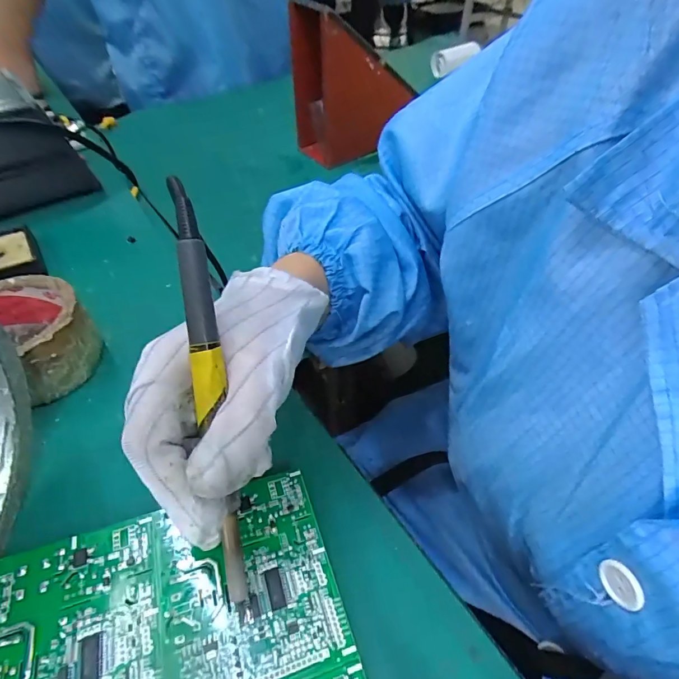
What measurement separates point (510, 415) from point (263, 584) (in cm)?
16.0

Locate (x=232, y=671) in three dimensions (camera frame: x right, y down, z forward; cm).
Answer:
(-4.7, 14.7, 19.2)

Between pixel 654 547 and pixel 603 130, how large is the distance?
0.17 metres

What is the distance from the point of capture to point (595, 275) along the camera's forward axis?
19.5cm

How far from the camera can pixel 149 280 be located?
0.41m

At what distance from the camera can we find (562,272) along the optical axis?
20.6 cm

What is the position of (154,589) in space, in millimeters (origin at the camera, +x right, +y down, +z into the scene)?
(-91, 122, 212)

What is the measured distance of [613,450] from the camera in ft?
0.64

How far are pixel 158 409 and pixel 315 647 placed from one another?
0.425 feet

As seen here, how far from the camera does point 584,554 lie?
8.07 inches

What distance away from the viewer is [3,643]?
0.643 feet

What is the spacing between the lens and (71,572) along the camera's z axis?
0.22m

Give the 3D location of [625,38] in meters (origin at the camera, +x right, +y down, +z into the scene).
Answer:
(0.121, -0.127, 0.184)

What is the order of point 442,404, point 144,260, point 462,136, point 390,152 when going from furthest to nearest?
point 442,404
point 144,260
point 390,152
point 462,136

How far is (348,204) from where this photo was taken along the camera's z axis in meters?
0.30

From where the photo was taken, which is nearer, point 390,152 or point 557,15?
point 557,15

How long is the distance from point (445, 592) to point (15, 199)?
558mm

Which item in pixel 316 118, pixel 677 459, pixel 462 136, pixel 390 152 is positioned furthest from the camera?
pixel 316 118

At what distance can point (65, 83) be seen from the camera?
4.476 ft

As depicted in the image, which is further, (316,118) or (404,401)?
(316,118)

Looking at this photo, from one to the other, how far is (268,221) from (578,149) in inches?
8.49

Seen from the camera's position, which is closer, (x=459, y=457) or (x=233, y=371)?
(x=233, y=371)

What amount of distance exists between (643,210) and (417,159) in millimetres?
169
